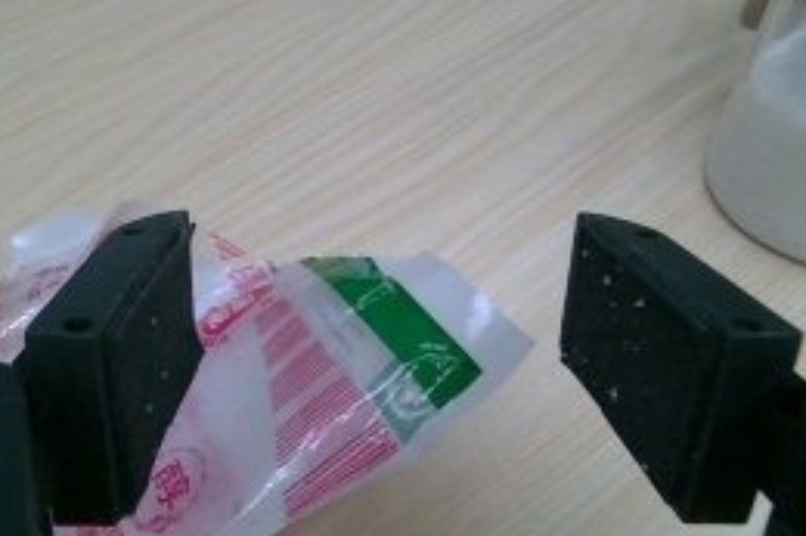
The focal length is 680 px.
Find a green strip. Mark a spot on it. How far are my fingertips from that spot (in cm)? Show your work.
Where the fingertips would meet: at (395, 305), depth ≈ 11.4 cm
Green strip: at (435, 360), depth ≈ 14.1 cm
Forward = object depth - fingertip depth = 14.1 - 11.4 = 2.7 cm
Right of the fingertips ≈ 1.1 cm
Down from the fingertips ≈ 1.3 cm
Distance = sqrt(forward^2 + right^2 + down^2) = sqrt(2.7^2 + 1.1^2 + 1.3^2) = 3.2 cm
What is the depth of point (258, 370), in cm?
15.9
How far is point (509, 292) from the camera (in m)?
0.220
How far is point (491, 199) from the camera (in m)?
0.246
